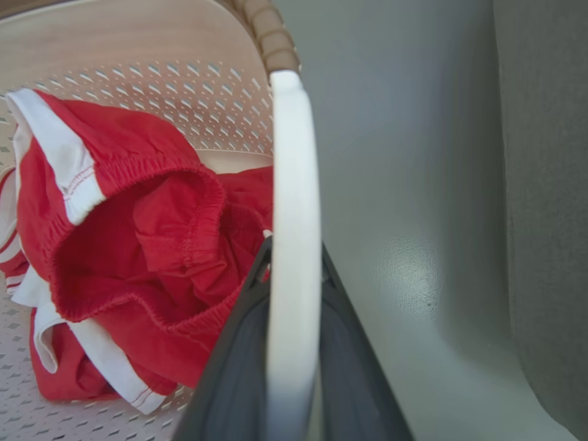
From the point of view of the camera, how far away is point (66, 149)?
0.126 metres

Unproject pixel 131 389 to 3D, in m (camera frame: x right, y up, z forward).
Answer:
(-0.092, -0.096, 0.164)

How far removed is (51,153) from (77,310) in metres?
0.079

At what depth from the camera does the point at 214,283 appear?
15.6 cm

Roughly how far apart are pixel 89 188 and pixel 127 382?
113 millimetres

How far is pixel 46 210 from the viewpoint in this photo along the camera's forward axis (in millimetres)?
135

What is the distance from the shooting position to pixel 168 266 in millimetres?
148

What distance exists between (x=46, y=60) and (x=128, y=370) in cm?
18.5

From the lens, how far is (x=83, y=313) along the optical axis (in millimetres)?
145

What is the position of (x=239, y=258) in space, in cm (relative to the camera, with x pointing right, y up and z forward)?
(-3.0, -2.1, 16.6)

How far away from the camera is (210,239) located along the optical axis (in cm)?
15.1

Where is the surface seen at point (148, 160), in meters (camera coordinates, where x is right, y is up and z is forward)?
(-0.069, 0.029, 0.138)

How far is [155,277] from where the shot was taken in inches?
6.12

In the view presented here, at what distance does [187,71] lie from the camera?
0.554 ft

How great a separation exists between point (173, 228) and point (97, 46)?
0.368 ft

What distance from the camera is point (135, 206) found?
147mm
